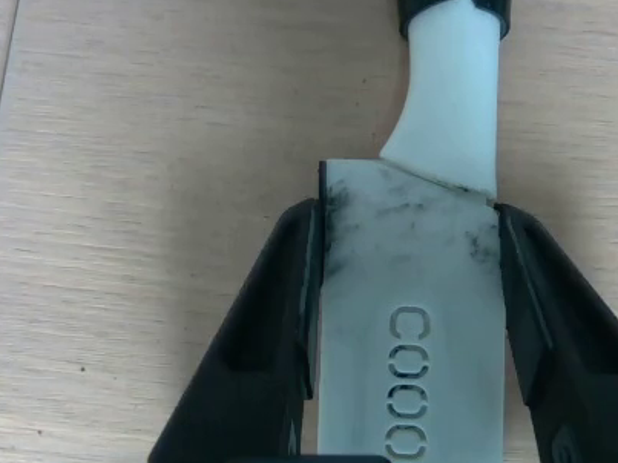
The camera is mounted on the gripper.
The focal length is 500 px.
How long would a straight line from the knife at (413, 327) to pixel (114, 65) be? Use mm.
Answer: 110 millimetres
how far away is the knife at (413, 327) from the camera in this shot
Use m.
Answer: 0.114 metres
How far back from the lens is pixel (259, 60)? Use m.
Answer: 0.143 metres
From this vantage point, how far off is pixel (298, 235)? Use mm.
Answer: 106 millimetres
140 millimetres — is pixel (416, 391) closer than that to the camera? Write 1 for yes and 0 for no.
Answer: 1
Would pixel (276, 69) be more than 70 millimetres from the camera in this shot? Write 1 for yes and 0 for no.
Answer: 1
